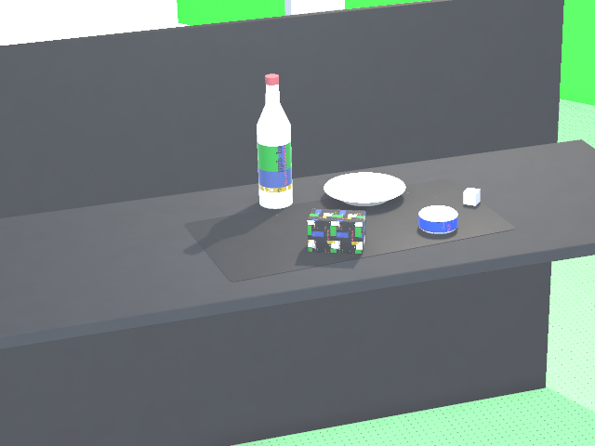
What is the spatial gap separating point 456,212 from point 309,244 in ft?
1.11

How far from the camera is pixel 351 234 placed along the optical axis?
305.3 cm

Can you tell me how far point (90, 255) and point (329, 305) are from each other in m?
0.90

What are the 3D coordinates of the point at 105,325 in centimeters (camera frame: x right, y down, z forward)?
(-37.0, 19.8, 282.6)

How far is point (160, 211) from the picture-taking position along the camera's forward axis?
10.863ft

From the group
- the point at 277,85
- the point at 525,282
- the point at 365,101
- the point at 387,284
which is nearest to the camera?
the point at 387,284

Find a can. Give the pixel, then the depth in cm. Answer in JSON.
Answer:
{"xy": [438, 219], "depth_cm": 313.9}

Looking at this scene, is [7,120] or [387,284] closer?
[387,284]

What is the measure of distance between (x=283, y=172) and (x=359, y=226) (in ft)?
1.01

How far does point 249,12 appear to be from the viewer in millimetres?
7398

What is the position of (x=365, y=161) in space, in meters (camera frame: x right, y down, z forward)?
(0.172, -0.156, 3.688)

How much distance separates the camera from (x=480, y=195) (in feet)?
10.86

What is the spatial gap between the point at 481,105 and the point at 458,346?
68.5cm

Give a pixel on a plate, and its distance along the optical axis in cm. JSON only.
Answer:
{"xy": [364, 189], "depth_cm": 339.0}

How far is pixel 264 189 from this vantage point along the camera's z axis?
329.5 cm

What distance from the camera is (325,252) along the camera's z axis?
307.9cm

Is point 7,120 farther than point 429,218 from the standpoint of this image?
Yes

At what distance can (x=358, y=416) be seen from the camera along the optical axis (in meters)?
3.97

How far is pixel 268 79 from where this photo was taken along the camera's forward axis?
10.533 feet
